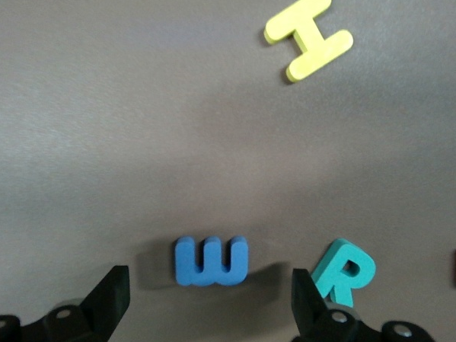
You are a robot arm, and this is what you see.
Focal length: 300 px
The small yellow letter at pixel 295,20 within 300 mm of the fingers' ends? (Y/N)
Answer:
Y.
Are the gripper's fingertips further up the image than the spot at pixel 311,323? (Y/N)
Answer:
Y.
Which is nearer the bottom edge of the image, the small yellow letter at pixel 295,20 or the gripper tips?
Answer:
The gripper tips.
